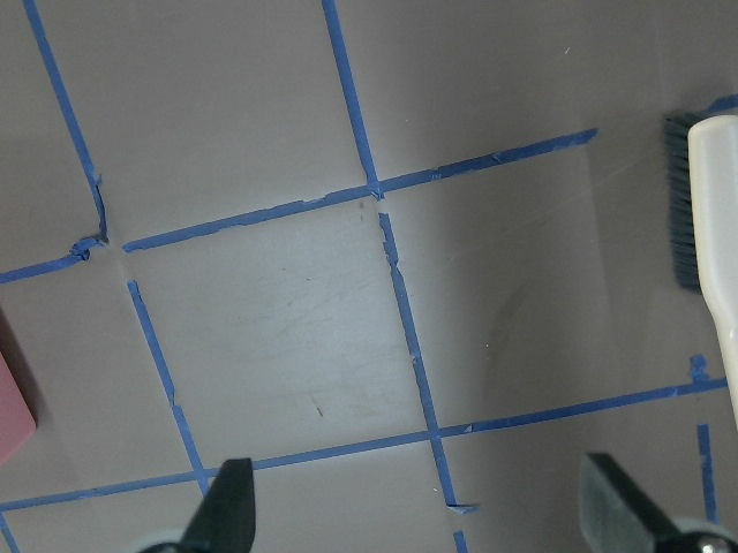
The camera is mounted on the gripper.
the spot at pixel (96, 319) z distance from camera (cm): 50.5
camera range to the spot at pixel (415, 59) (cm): 42.6
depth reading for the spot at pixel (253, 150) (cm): 45.4
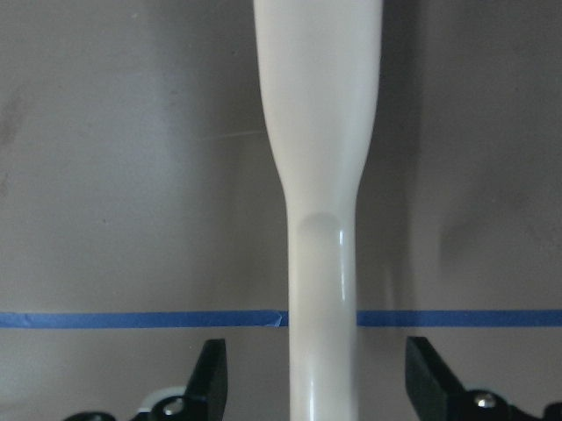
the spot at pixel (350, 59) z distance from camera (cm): 12.1
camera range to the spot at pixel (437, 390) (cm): 11.9
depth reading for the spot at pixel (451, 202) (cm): 18.8
